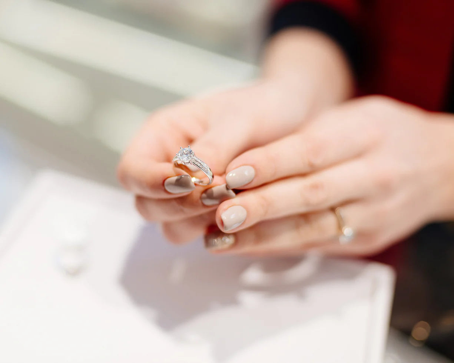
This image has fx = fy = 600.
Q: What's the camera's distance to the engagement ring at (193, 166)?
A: Somewhere near 0.259 metres.
